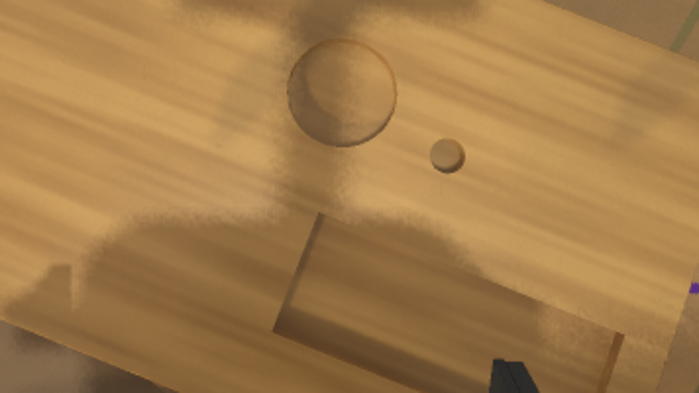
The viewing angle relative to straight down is 5 degrees.
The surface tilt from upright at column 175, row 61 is 90 degrees.
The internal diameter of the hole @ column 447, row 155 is 1 cm.
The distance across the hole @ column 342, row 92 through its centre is 3 cm.
